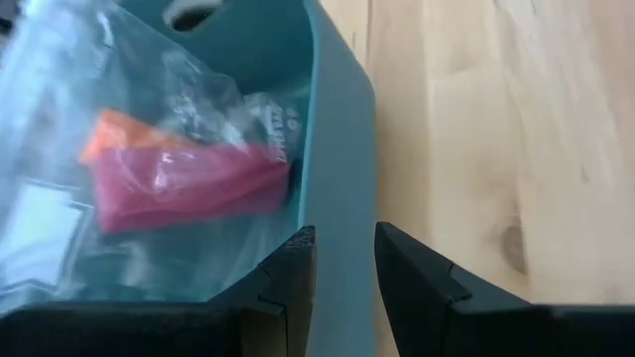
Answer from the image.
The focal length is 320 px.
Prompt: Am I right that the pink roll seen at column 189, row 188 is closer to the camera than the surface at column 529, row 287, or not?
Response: no

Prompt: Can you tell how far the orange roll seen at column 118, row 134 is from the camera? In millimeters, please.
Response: about 185 mm

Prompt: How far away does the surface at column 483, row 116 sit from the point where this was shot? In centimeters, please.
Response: about 18.4 cm

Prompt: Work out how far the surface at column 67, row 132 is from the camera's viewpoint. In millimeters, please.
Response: about 183 mm

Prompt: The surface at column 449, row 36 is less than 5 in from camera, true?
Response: no

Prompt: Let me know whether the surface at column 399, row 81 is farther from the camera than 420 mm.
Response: no

